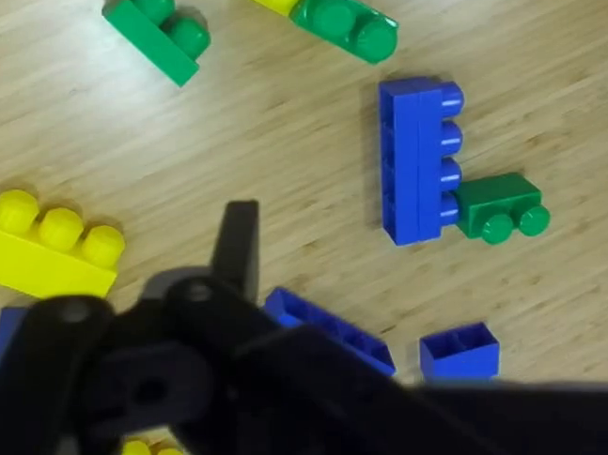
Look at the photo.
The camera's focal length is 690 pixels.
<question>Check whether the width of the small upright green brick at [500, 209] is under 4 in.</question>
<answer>Yes.</answer>
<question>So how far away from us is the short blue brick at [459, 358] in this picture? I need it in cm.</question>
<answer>Approx. 61.7 cm.</answer>
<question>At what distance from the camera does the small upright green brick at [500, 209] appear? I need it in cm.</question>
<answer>Approx. 52.9 cm.</answer>
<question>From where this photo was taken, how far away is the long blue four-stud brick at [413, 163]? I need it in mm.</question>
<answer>Approx. 510 mm.</answer>
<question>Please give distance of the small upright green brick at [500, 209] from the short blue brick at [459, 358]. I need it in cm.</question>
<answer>Approx. 16.8 cm.</answer>
